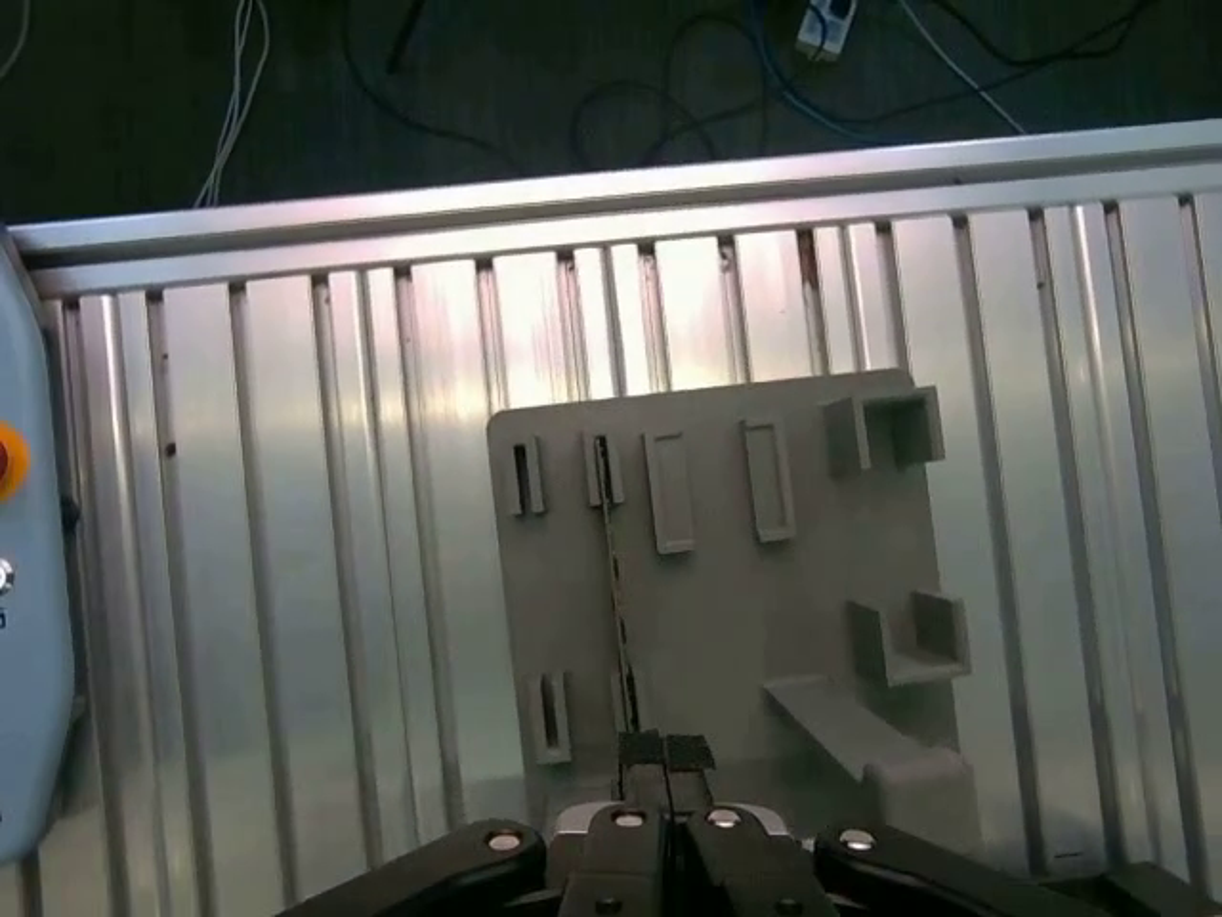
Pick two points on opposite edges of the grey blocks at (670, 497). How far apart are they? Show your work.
Actual size: about 5.3 cm
Endpoints: (664, 436), (676, 552)
Size in pixels = sqrt((676 - 664)^2 + (552 - 436)^2) = 117 px
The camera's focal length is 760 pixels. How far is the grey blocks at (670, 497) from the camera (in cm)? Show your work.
Distance = focal length * actual size / size in pixels = 760 * 5.3 / 117 = 34.4 cm
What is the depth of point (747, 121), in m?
1.232
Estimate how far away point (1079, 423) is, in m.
0.374
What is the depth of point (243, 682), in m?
0.355
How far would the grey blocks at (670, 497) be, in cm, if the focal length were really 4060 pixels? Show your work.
Distance = focal length * actual size / size in pixels = 4060 * 5.3 / 117 = 183.9 cm
